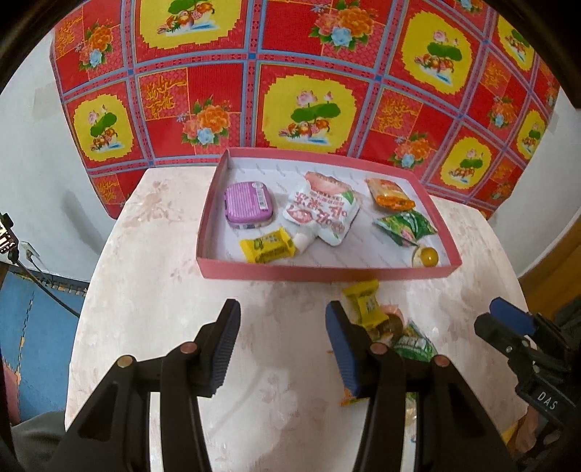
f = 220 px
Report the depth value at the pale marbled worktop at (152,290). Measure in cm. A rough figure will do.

About 17 centimeters.

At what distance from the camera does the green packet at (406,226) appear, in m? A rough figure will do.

About 0.22 meters.

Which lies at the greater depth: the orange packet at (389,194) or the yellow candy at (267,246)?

The orange packet.

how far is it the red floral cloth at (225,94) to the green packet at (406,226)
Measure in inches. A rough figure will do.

About 10 inches.

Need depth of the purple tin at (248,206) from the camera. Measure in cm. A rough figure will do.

About 22 centimeters.

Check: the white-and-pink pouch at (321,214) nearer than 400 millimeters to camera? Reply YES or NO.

YES.

